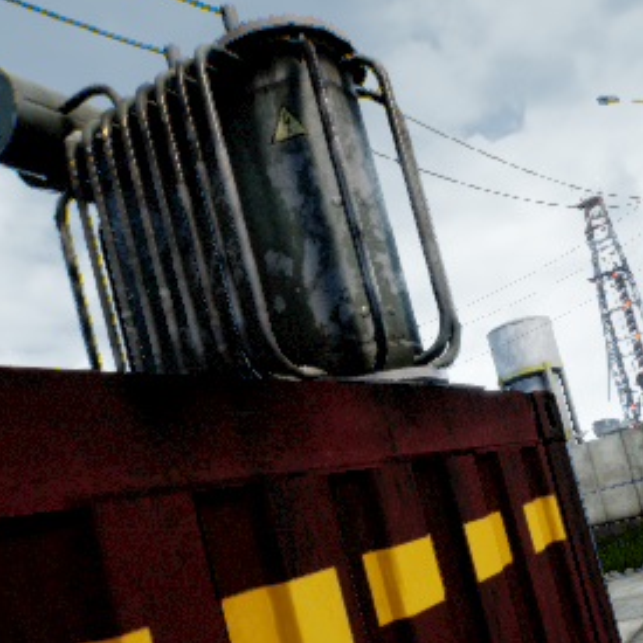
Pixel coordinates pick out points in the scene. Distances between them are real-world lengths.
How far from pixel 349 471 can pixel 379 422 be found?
20cm

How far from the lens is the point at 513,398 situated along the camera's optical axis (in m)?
2.49

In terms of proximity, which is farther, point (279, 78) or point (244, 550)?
point (279, 78)

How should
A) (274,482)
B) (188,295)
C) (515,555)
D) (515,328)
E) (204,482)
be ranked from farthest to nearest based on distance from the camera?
(515,328) → (188,295) → (515,555) → (274,482) → (204,482)

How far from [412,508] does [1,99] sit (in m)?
6.95

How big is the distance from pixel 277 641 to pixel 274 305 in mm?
4771

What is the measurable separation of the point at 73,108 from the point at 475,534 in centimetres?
675

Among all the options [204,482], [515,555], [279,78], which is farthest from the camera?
[279,78]

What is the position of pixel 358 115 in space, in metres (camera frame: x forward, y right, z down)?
(6.53, 0.35, -1.62)

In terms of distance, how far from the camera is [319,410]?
5.23 feet

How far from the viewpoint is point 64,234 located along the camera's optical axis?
7.36 metres

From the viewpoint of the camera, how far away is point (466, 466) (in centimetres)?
204

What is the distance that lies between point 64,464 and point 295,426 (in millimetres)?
517

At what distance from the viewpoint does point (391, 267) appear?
6.07 meters

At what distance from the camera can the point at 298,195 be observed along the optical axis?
6.01 m

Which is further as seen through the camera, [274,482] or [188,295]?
[188,295]

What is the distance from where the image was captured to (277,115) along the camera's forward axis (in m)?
6.18

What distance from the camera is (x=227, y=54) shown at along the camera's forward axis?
6188mm

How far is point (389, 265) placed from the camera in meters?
6.06

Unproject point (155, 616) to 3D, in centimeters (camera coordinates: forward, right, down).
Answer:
(109, -24, 43)

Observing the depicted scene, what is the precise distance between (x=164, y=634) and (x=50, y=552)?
0.20 meters

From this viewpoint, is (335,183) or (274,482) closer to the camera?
(274,482)

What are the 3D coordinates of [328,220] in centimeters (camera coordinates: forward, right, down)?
(592, 9, -71)
